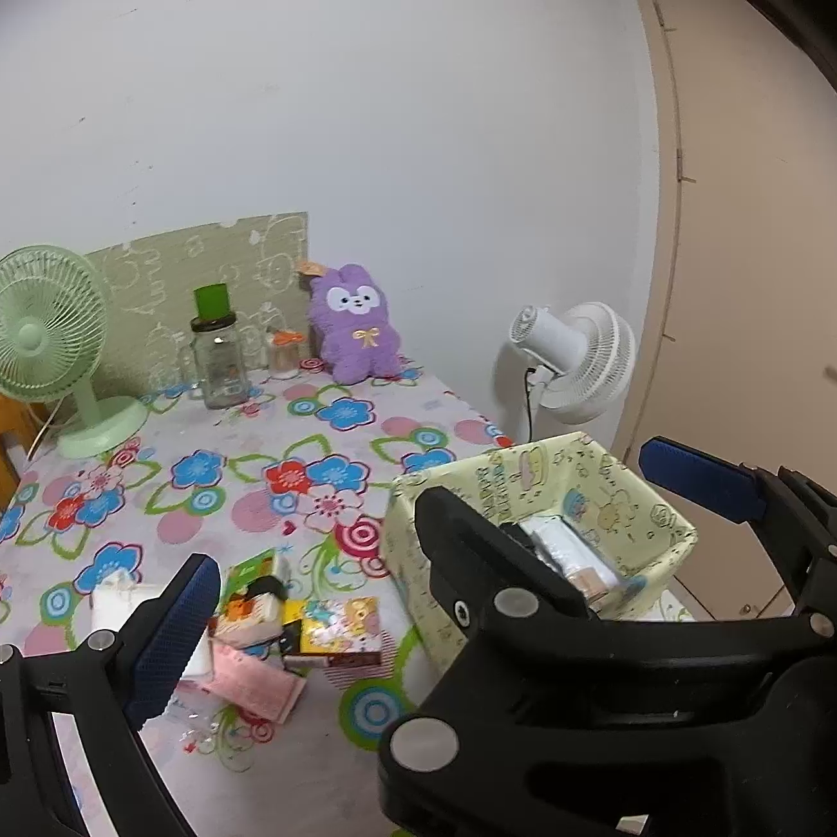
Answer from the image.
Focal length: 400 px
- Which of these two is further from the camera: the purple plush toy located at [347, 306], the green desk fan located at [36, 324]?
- the purple plush toy
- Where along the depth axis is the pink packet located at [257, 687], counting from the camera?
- 23.4 cm
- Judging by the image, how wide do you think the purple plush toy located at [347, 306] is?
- 11.7 cm
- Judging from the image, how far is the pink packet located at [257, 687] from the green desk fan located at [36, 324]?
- 46.2 cm
